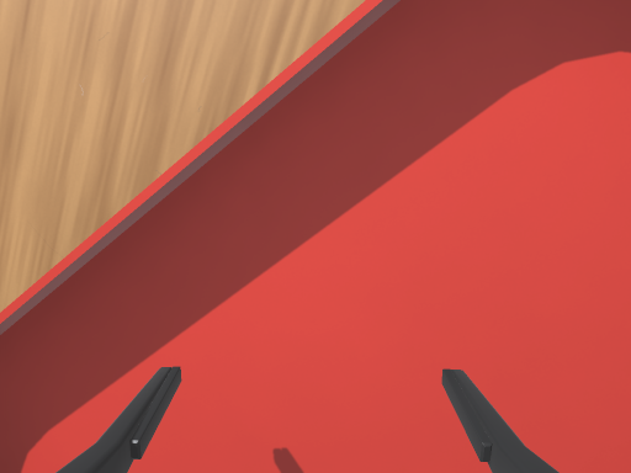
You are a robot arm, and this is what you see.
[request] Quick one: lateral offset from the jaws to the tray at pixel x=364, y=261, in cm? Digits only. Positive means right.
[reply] 1.7
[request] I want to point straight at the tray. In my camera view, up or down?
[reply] up
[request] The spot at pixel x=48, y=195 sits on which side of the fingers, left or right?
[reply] left
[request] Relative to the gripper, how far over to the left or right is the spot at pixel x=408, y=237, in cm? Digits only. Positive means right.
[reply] 3.1
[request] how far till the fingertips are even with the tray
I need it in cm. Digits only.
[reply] 2.2
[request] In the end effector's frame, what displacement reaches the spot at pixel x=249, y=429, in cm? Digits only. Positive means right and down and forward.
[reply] -2.3, 3.8, 2.6
